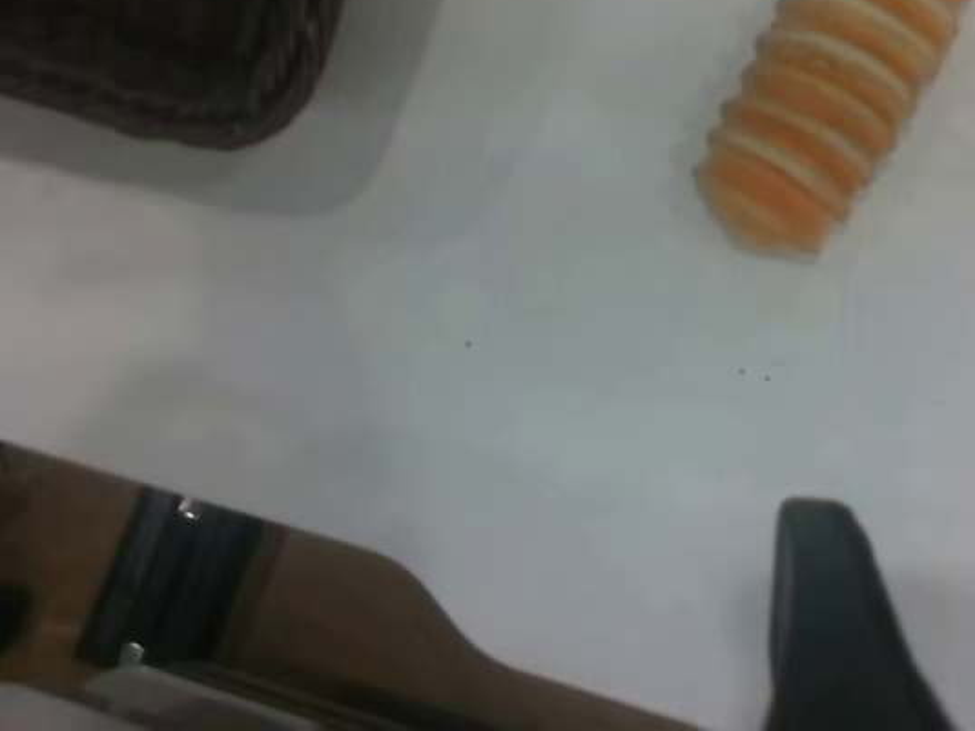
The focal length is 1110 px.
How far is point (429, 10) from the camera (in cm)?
47.1
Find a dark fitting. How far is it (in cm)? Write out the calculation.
Location: (219, 606)
Opposite edges: (111, 566), (226, 613)
Size in pixels = √((226 - 111)² + (613 - 566)²) = 124 px
Real size ≈ 14.9 cm
Distance = focal length × real size / size in pixels = 1110 × 14.9 / 124 = 133.4 cm
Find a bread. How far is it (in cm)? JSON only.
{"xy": [839, 73], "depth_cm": 40.2}
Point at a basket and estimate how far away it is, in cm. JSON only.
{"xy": [181, 4], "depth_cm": 47.8}
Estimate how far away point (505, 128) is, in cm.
45.5
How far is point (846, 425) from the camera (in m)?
0.412
